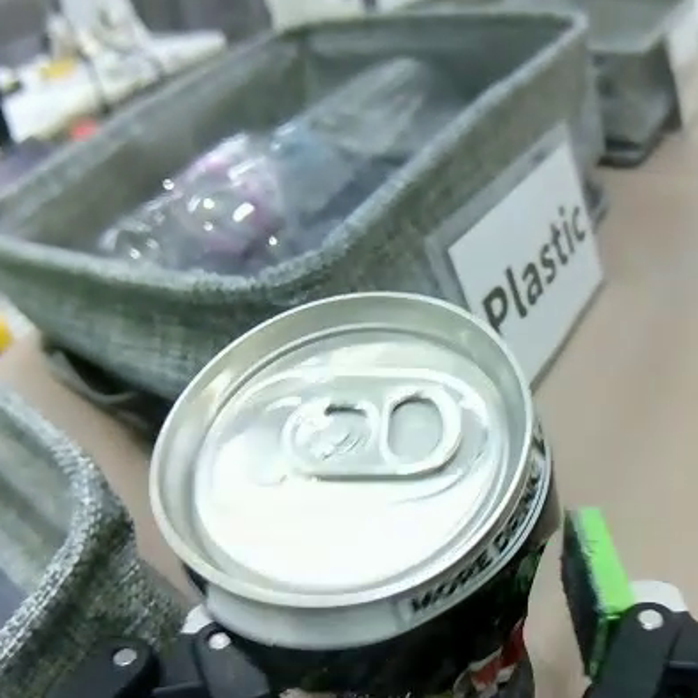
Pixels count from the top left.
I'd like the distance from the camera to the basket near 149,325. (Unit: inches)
7.6 in.
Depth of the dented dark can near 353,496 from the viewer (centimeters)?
8.0 cm.
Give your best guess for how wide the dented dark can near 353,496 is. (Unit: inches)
1.9 in.
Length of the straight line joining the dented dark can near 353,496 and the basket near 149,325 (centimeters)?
13.8 cm.
